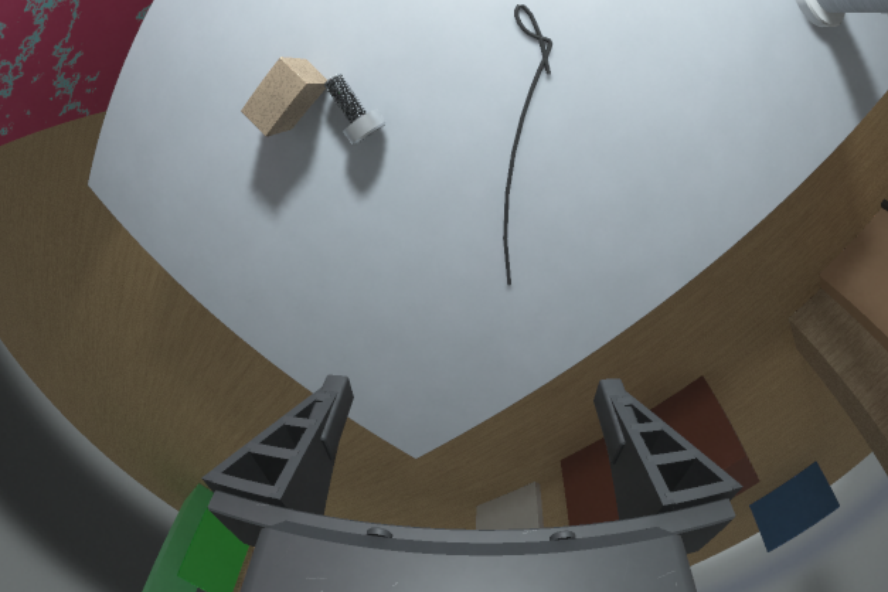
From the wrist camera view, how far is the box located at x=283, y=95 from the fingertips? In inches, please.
about 11.7 in
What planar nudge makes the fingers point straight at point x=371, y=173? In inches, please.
left by 4.1 in, then up by 0.3 in
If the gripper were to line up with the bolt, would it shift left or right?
left
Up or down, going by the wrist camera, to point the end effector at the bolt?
up
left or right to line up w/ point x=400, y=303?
left
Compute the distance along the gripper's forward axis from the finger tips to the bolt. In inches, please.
about 9.9 in
